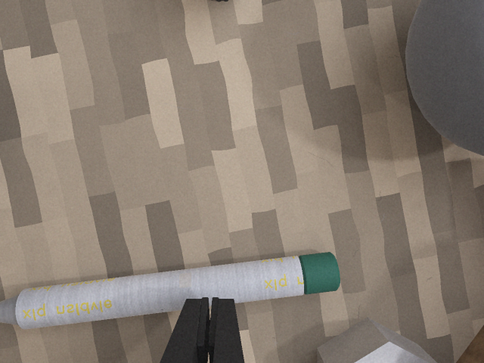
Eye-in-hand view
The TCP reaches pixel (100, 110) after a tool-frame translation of 4 centimeters left, 5 centimeters up and 5 centimeters forward.
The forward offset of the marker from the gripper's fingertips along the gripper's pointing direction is 1 centimeter.
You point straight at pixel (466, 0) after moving 6 centimeters right and 9 centimeters up.
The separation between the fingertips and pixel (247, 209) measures 4 centimeters.
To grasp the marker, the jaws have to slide left.
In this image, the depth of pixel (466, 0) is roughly 9 centimeters.
